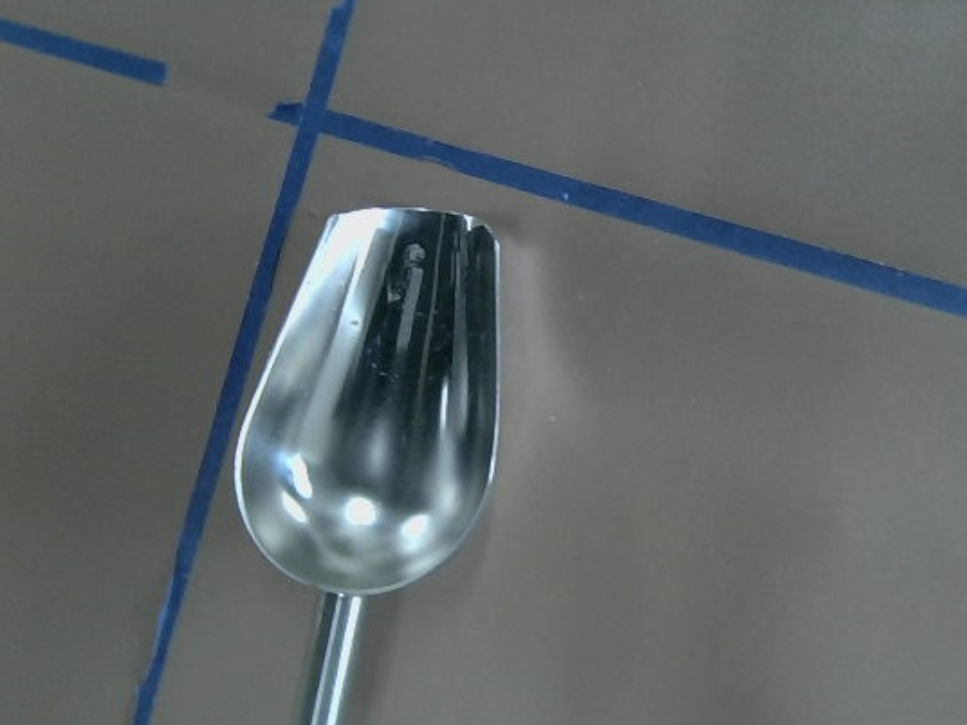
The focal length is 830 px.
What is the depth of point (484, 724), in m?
0.335
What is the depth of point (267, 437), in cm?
31.4
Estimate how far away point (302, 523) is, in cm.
31.0
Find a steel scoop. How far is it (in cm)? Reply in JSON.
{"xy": [367, 442], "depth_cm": 31.4}
